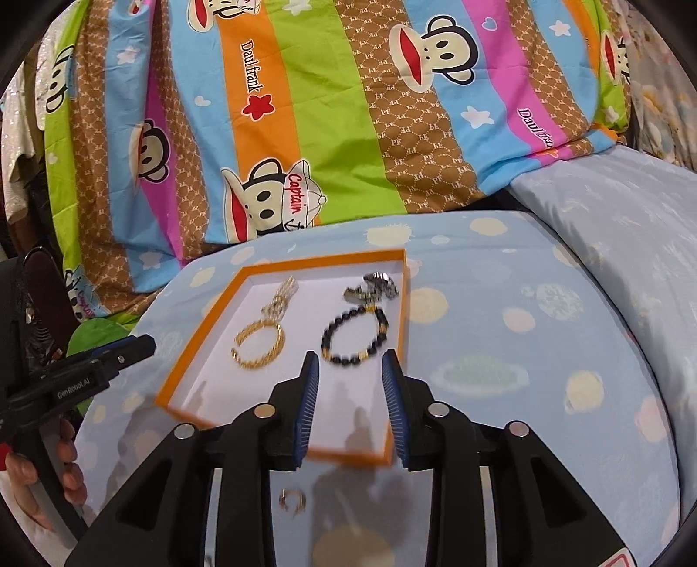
Of the spot at (474, 186) and the spot at (218, 386), the camera is farther from the spot at (474, 186).
Along the camera's viewing axis, the spot at (529, 327) is 19 cm out.
From where the picture was taken, the spot at (393, 73) is about 39 cm away.
The spot at (488, 336) has a depth from the camera of 20 cm.
